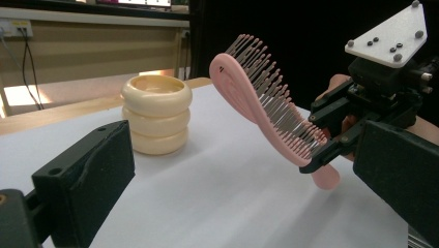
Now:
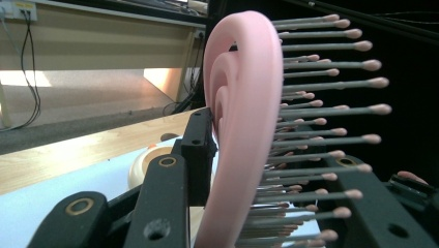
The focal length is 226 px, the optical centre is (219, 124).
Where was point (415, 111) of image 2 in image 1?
hidden
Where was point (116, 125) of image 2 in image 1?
hidden
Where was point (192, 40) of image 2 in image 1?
[179, 41]
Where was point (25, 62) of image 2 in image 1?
[27, 77]
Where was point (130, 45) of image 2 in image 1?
[122, 51]
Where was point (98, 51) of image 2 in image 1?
[93, 59]
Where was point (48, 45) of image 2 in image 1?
[46, 59]
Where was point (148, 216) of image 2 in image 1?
on the gripper
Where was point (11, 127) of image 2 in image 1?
hidden
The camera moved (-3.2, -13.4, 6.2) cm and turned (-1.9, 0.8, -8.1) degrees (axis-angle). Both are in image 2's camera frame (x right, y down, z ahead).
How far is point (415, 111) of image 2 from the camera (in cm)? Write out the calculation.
Match in image 1: hidden, so can't triangulate
Depth ≈ 97.5 cm
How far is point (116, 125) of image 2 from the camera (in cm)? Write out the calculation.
Match in image 1: hidden, so can't triangulate
Depth ≈ 154.0 cm
